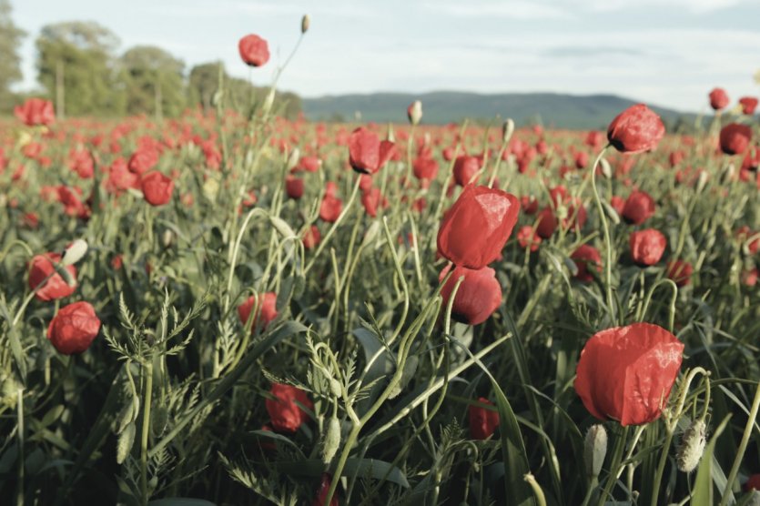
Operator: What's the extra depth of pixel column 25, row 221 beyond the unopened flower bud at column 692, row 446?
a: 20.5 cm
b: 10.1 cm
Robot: b
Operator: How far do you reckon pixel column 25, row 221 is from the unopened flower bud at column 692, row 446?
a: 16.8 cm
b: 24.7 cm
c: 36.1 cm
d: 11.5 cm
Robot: c
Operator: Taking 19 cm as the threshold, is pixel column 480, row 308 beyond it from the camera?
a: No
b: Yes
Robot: b
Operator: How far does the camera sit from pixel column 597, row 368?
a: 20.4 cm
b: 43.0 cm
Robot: b
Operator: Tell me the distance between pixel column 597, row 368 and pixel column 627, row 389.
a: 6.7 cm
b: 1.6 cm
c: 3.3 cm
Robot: b
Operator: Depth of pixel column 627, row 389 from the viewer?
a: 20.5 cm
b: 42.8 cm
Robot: b
